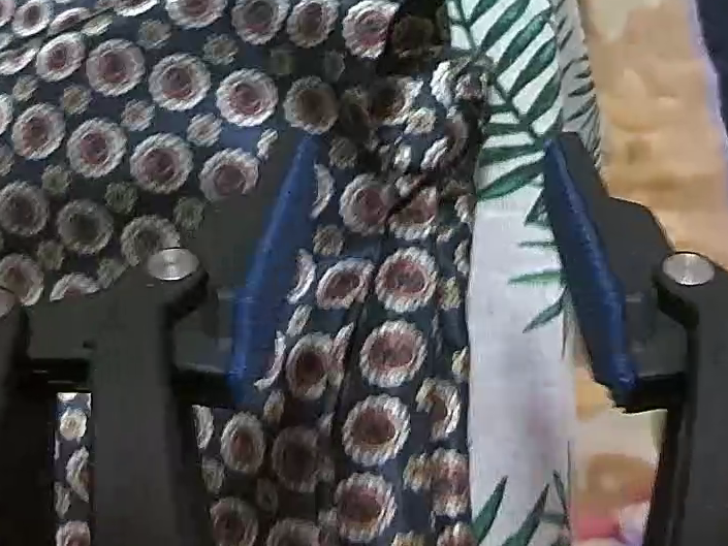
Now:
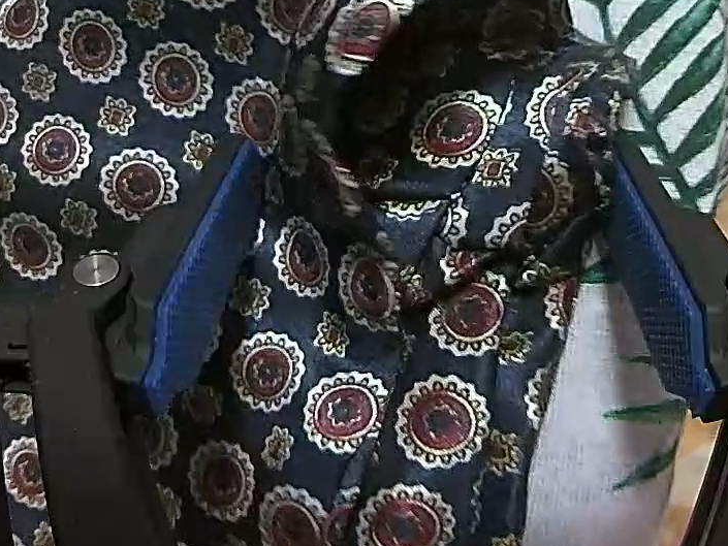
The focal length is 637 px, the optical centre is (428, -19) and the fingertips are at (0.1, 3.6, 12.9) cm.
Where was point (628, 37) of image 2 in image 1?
[487, 45]
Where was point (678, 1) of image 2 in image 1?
[519, 19]
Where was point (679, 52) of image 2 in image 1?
[522, 51]
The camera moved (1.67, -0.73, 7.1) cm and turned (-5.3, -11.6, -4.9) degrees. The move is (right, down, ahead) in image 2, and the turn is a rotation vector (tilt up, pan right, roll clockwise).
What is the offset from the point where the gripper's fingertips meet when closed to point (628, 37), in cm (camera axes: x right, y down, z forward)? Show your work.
In image 1: (487, 45)
Lens distortion: small
Corrected for the turn = (487, 45) rotated by (5.3, 11.6, 4.9) degrees = (617, -2)
Parallax in y = -2 - 37 = -39 px
Pixels from centre = -2 - (-19) = 17 px
Depth = (focal length · move down - pixels from centre · move ahead) / parallax = (637 · (-0.73) - 17 · 7.1) / (-39) = (-465.01 - 120.7) / (-39) = -585.71 / (-39) = 15.0 cm
Right of the camera ≈ 4.9 cm
Down from the camera ≈ 1.4 cm
Offset = (right, down, depth) - fingertips = (4.9, 1.4, 15.0) - (0.1, 3.6, 12.9) = (4.8, -2.2, 2.1) cm
If I closed now, would that point be between the fingertips? no
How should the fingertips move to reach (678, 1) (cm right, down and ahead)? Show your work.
In image 1: (519, 19)
Lens distortion: small
Corrected for the turn = (519, 19) rotated by (5.3, 11.6, 4.9) degrees = (655, -26)
Parallax in y = -26 - 1 = -27 px
Pixels from centre = -26 - (-19) = -7 px
Depth = (focal length · move down - pixels from centre · move ahead) / parallax = (637 · (-0.73) - (-7) · 7.1) / (-27) = (-465.01 - (-49.7)) / (-27) = -415.31 / (-27) = 15.4 cm
Right of the camera ≈ 6.4 cm
Down from the camera ≈ 0.5 cm
Offset = (right, down, depth) - fingertips = (6.4, 0.5, 15.4) - (0.1, 3.6, 12.9) = (6.3, -3.1, 2.5) cm
If I closed now, would that point be between the fingertips? no
